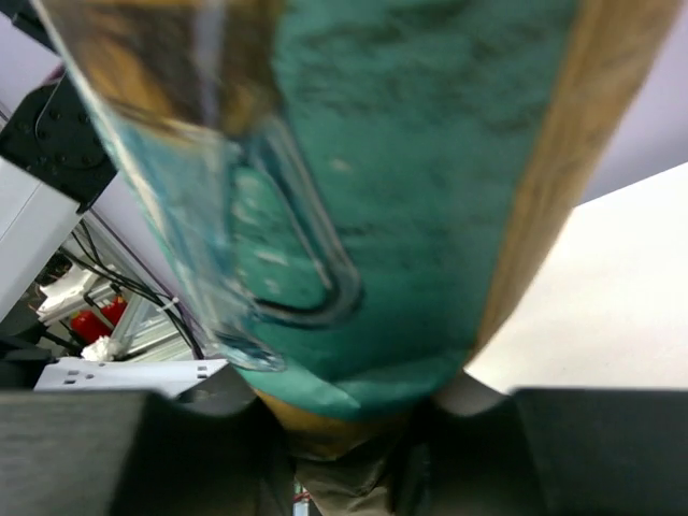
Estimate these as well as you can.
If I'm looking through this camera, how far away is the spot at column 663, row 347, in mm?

It's about 417 mm away.

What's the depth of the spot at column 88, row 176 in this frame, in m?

The camera is 0.254 m from the spot at column 88, row 176.

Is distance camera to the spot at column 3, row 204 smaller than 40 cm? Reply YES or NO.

YES

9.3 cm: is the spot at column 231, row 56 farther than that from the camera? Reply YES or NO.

NO

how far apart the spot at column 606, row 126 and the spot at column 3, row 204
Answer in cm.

~31.2 cm

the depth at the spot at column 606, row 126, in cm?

I'd estimate 4.9 cm.

